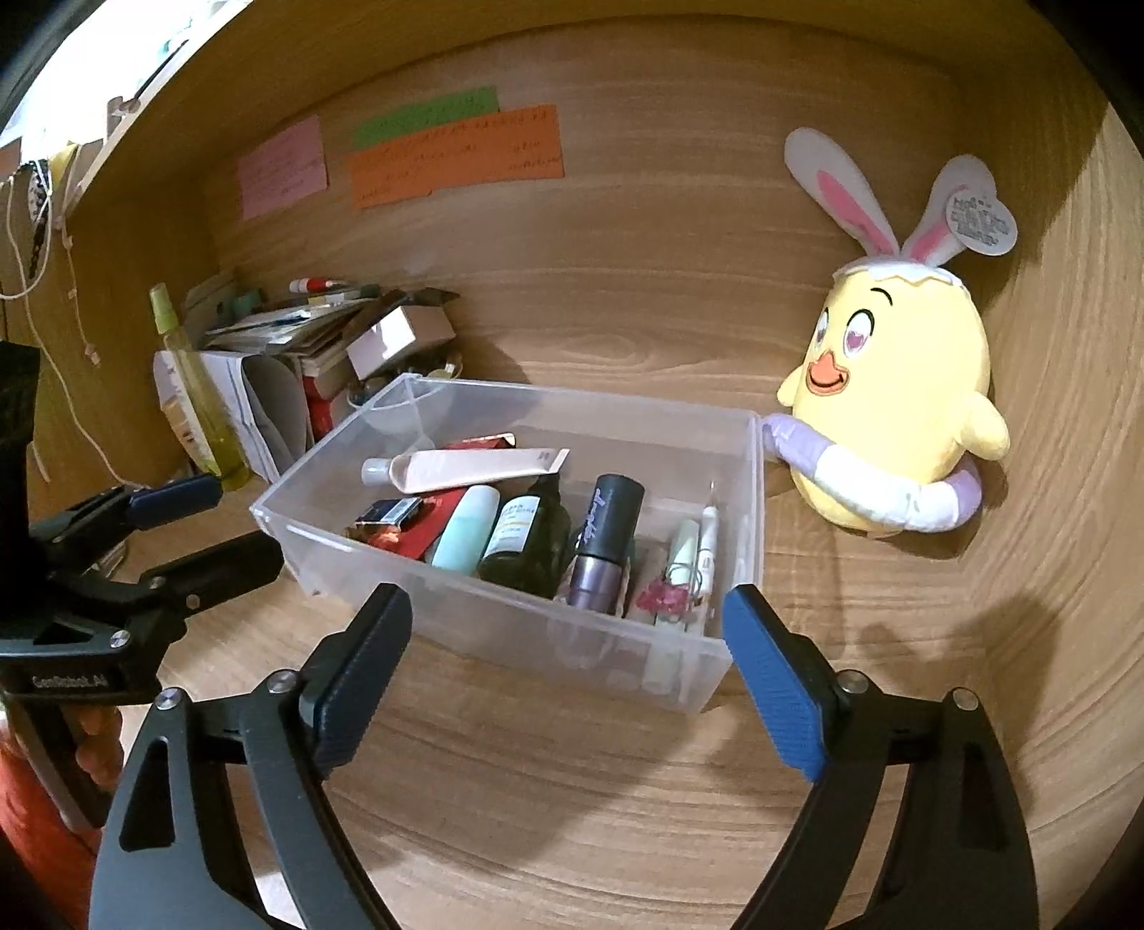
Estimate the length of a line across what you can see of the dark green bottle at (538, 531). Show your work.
Actual size ≈ 3.9 cm
Edge pixels: (497, 520), (566, 540)
Size in the image = √((566 − 497)² + (540 − 520)²) = 72 px
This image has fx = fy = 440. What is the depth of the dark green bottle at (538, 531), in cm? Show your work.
Depth = focal length × actual size ÷ size in the image = 440 × 3.9 ÷ 72 = 23.8 cm
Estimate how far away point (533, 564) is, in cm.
21.2
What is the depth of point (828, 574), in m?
0.233
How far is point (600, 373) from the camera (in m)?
0.385
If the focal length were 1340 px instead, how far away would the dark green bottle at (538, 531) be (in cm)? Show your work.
Depth = focal length × actual size ÷ size in the image = 1340 × 3.9 ÷ 72 = 72.6 cm
